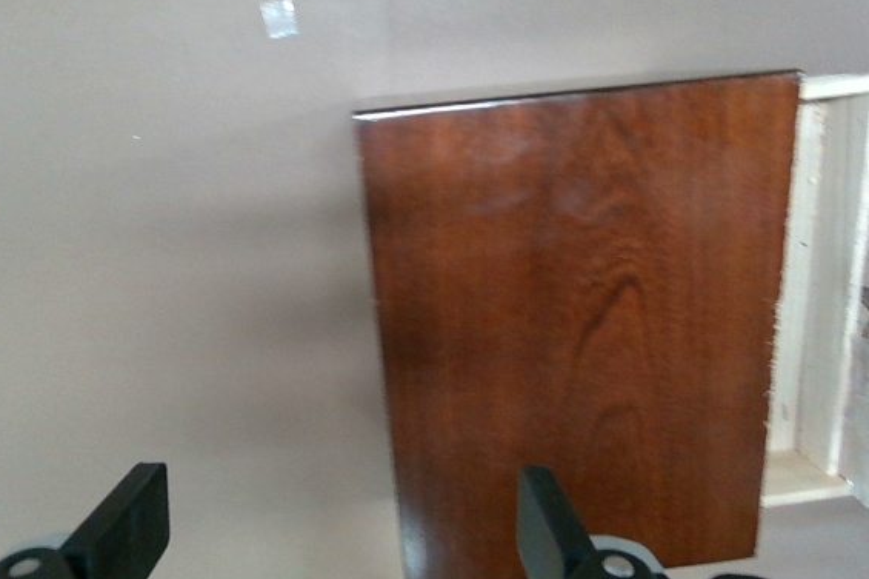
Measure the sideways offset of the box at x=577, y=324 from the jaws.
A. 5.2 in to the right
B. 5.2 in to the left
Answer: A
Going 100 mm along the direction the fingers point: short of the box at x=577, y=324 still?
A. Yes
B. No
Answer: A
